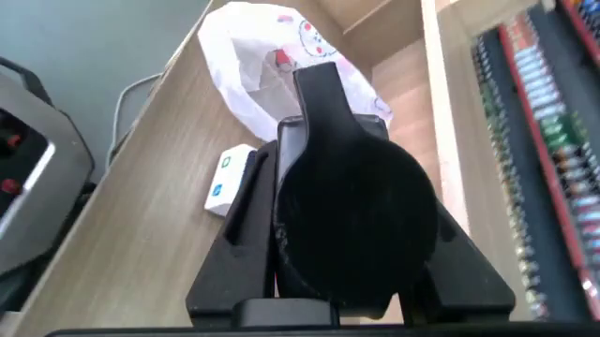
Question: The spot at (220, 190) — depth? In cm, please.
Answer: 40.2 centimeters

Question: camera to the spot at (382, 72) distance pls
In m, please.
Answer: 0.890 meters

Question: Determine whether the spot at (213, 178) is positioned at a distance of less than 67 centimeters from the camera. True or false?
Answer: true

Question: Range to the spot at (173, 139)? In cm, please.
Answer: 40.7 centimeters

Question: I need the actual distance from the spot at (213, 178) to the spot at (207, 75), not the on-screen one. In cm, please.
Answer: 16.8 centimeters

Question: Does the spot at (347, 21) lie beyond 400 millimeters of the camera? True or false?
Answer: true

